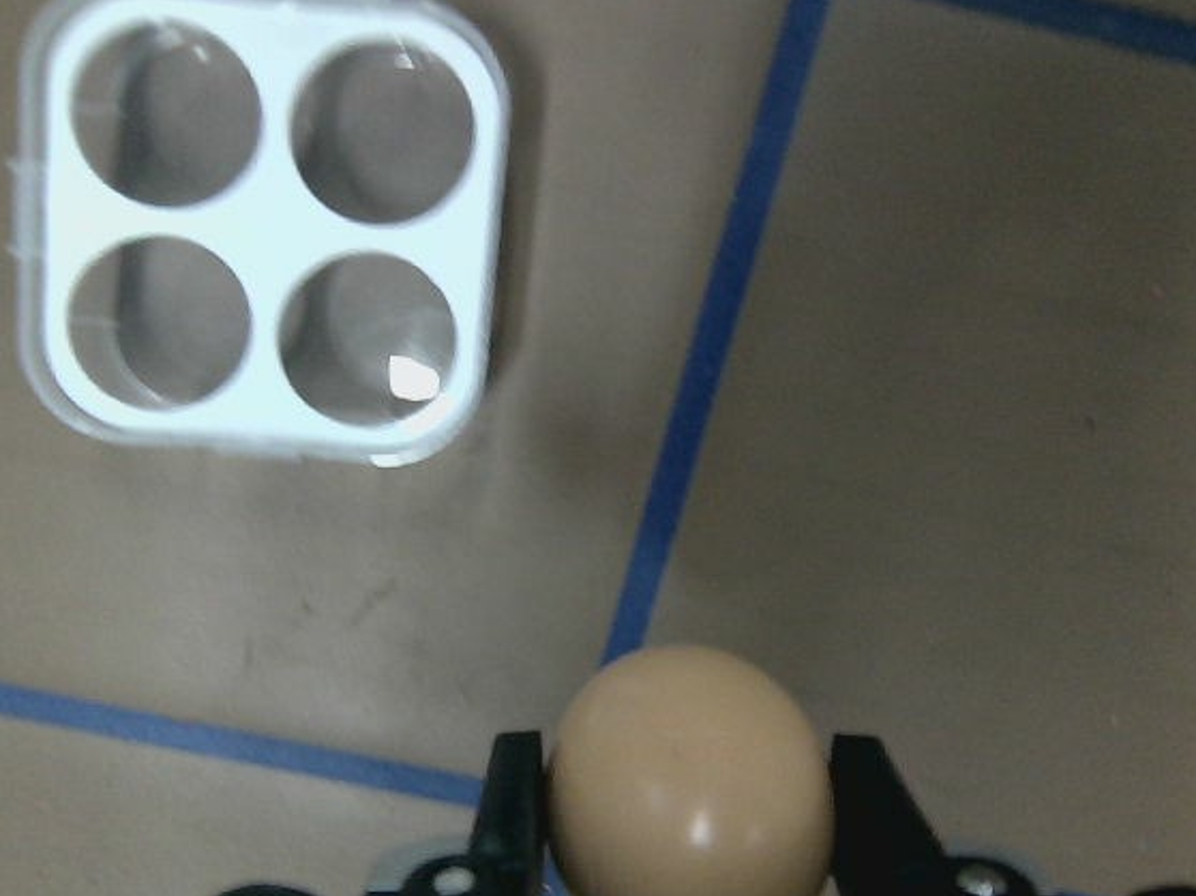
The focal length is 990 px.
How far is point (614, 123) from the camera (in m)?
0.24
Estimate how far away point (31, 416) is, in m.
0.25
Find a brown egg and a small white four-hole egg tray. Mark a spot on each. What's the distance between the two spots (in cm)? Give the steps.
Brown egg: pixel (691, 783), depth ~ 12.9 cm
Small white four-hole egg tray: pixel (333, 311), depth ~ 24.6 cm
Difference in the image plane ~ 11.1 cm
Depth difference = 24.6 - 12.9 = 11.7 cm
Total distance = sqrt(difference in the image plane**2 + depth difference**2) = sqrt(11.1**2 + 11.7**2) = 16.1 cm
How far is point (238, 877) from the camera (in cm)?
28.4
